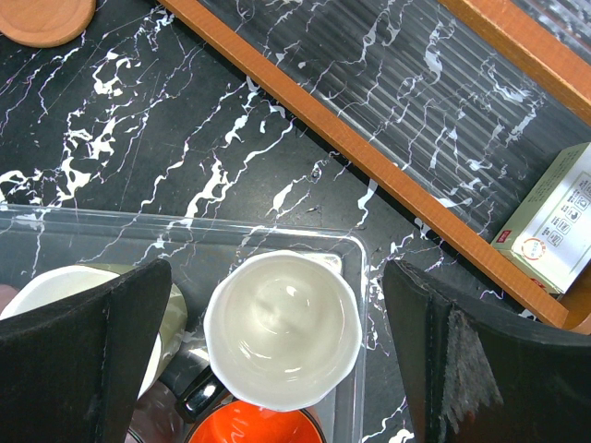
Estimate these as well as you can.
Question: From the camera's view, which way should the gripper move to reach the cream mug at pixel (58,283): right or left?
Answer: left

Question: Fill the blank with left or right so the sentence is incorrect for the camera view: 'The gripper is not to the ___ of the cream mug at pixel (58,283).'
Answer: right

